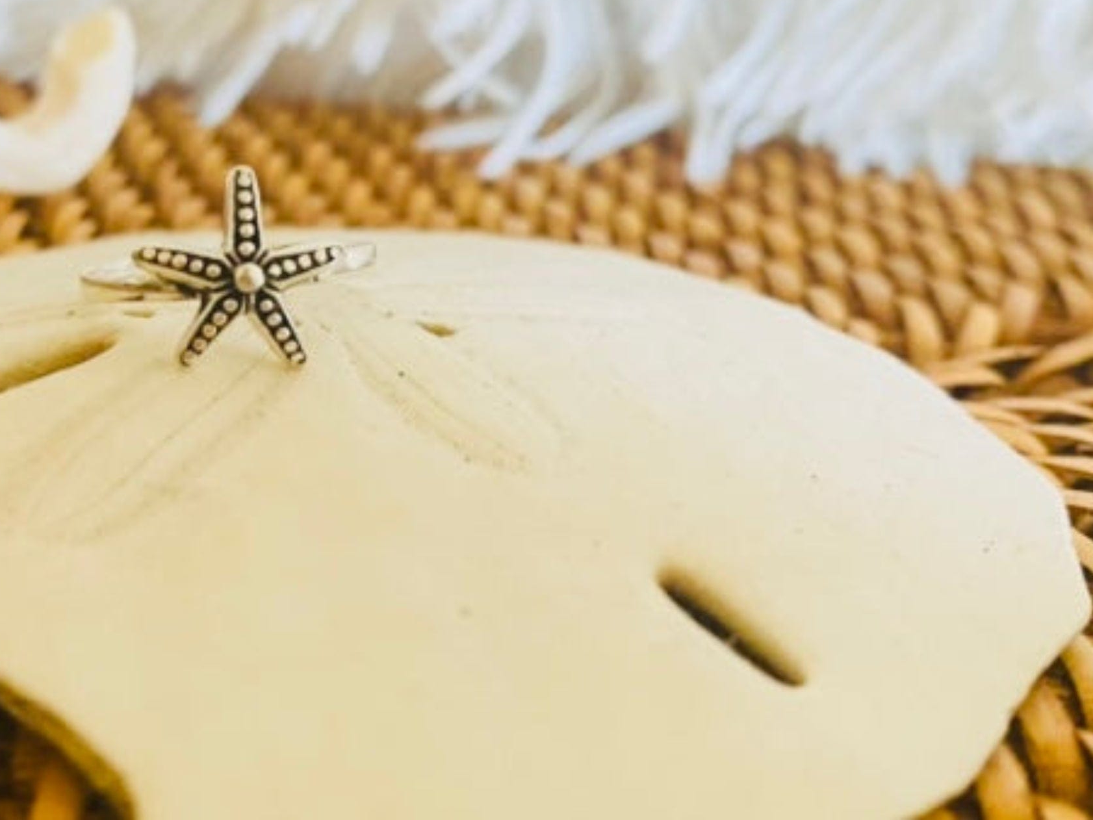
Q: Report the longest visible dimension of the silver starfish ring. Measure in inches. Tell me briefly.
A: Around 0.7 in long.
